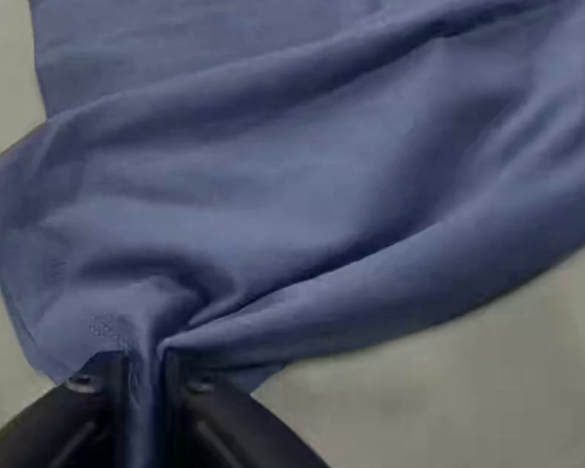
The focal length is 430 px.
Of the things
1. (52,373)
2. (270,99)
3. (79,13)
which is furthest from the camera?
(79,13)

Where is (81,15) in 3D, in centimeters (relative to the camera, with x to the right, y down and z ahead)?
(-11.6, -12.7, 20.0)

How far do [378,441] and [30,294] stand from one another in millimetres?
113

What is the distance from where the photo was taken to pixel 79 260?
109 mm

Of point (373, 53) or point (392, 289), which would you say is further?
point (373, 53)

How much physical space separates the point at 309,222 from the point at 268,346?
3.5cm

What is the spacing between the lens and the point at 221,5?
0.562 feet

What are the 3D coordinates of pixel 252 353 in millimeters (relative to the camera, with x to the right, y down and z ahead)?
(-9, 29, 103)

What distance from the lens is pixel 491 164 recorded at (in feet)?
0.43

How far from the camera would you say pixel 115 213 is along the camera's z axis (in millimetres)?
117

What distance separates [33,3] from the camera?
21.2 centimetres

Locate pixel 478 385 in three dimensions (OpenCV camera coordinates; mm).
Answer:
(60, 46, 123)

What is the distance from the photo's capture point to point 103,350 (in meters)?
0.10

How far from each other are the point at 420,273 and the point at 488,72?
0.09m

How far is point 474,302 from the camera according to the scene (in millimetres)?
115

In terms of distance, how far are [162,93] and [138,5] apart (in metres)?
0.08

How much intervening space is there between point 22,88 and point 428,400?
0.727 ft

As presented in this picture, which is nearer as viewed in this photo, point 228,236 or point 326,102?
point 228,236

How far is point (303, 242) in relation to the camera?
0.11m

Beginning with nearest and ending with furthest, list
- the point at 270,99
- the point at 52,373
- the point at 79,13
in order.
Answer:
the point at 52,373, the point at 270,99, the point at 79,13

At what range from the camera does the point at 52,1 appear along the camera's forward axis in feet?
0.69

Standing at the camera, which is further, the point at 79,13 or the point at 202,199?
the point at 79,13

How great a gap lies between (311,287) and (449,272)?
37 mm
